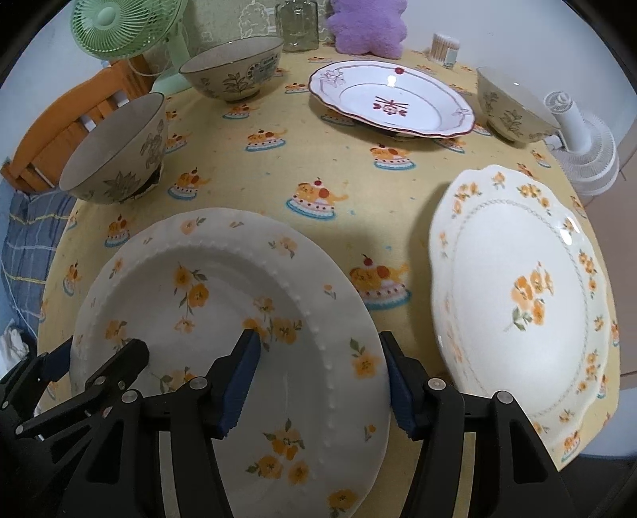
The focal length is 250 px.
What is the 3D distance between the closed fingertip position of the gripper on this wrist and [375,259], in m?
0.06

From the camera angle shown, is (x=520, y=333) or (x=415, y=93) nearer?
(x=520, y=333)

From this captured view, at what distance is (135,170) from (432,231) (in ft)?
0.70

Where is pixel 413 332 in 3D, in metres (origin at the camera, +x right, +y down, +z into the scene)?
(0.058, 0.036, 0.137)

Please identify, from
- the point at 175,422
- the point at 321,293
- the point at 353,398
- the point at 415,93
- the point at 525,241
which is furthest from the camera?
the point at 415,93

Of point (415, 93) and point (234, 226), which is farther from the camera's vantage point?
point (415, 93)

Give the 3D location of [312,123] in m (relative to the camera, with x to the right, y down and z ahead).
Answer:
(-0.004, -0.147, 0.209)

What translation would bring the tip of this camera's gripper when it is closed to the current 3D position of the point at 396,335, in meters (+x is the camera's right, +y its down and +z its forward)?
(0.046, 0.000, 0.007)

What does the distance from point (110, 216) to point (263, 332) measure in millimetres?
212

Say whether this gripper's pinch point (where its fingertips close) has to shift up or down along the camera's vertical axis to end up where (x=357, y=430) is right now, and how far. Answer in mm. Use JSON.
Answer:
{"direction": "down", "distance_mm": 24}

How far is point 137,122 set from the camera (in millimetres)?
162

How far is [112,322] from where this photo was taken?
0.12 metres

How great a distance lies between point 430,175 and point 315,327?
0.541ft

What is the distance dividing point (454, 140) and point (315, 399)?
0.871 ft

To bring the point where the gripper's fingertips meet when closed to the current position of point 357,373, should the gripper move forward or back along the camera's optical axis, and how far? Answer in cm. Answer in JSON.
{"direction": "back", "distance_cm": 3.9}

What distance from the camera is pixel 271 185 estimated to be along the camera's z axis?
180 mm

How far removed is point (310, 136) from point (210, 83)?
0.13 meters

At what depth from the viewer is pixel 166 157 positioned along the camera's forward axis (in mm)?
205

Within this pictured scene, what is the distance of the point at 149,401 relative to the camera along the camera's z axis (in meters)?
0.06

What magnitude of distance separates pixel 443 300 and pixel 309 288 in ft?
0.22

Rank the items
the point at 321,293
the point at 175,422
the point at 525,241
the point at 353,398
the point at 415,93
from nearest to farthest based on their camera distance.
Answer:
the point at 175,422 < the point at 353,398 < the point at 321,293 < the point at 525,241 < the point at 415,93

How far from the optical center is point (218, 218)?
0.423 feet

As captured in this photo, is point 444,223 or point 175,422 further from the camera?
point 444,223

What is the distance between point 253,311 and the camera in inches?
4.88

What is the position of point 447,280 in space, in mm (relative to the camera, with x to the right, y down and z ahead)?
(70, 4, 118)

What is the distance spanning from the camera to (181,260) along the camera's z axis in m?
0.13

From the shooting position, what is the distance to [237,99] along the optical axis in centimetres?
22.5
